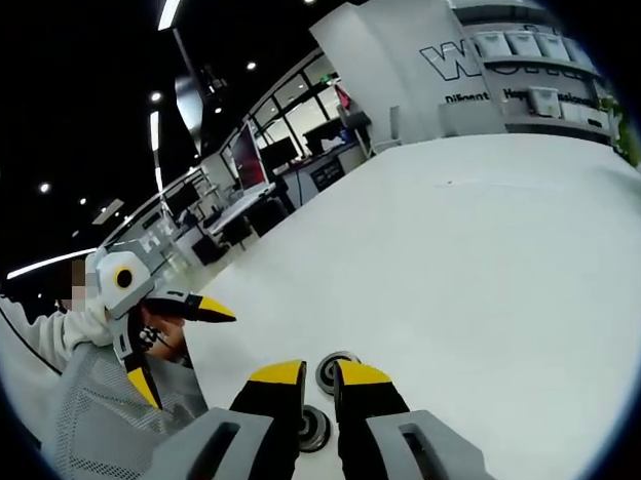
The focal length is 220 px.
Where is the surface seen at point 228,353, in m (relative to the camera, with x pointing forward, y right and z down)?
(0.266, -0.135, 0.164)

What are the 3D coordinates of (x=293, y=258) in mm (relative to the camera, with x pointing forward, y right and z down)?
(434, -55, 38)

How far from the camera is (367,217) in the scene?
0.442m

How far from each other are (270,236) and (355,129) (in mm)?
2092

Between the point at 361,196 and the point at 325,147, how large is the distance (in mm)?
2088

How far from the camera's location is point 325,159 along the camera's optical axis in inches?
83.67

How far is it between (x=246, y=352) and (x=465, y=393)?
10.35 inches

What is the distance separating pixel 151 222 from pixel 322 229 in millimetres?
4759

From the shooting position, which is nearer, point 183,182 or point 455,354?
point 455,354

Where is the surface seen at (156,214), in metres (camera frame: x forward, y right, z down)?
(3.665, -3.490, -0.600)

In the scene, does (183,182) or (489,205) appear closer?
(489,205)

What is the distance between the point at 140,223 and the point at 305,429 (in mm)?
5103

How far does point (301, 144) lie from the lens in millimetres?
3764

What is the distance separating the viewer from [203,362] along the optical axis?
26.4 cm

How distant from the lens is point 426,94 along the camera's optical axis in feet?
5.088

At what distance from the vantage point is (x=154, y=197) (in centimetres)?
363.6

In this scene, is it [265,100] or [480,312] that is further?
[265,100]

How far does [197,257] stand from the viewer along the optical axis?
10.030 feet

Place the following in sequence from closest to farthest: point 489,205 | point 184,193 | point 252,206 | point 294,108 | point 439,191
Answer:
point 489,205 < point 439,191 < point 252,206 < point 184,193 < point 294,108

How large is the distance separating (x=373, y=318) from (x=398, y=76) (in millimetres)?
2322

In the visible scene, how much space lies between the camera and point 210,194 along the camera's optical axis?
3.681 m

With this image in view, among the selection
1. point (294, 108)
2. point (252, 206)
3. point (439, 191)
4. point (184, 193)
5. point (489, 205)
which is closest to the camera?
point (489, 205)

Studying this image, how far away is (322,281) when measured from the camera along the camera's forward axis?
0.323 metres
